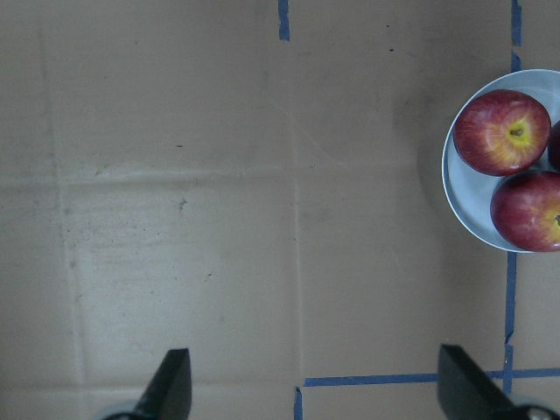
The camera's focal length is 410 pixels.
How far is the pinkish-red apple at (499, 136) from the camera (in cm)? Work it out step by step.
Real size ≈ 7.6 cm
Endpoints: (487, 174), (515, 91)
Apparent size = √((515 - 487)² + (174 - 91)²) = 88 px
Depth = focal length × real size / apparent size = 410 × 7.6 / 88 = 35.4 cm
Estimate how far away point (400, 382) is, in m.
0.46
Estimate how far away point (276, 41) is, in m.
0.41
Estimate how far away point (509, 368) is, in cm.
45.5
